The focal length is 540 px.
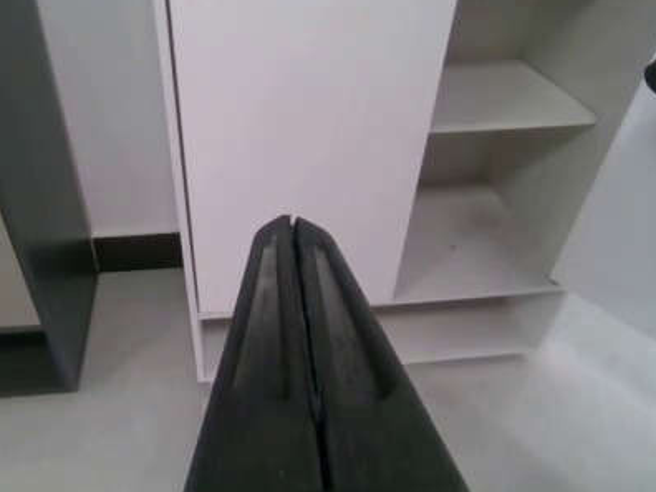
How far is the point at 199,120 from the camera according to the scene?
0.435 m

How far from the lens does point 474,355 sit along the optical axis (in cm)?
70.2

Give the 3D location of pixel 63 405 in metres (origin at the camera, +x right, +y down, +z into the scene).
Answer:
(-0.315, 0.190, 0.602)

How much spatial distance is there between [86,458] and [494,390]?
1.604 ft

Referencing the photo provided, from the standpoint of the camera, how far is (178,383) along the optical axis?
647mm

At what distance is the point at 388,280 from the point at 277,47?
0.914 feet

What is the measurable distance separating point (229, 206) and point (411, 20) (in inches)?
8.45

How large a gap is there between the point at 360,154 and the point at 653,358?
527 mm

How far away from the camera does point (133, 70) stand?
0.632 m

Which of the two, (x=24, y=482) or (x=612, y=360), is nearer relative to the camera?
(x=24, y=482)

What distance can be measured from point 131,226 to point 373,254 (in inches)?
15.24

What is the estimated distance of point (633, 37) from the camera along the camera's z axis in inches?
21.10

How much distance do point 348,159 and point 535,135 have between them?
0.309 metres

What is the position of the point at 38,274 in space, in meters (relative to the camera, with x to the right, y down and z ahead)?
(-0.294, 0.028, 0.513)

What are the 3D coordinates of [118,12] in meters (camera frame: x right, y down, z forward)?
(-0.239, -0.267, 0.592)

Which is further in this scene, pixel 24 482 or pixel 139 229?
pixel 139 229

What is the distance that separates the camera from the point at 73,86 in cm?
62.7

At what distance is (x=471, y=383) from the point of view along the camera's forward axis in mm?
699

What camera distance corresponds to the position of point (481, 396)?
26.98 inches

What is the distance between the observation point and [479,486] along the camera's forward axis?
59.9 cm
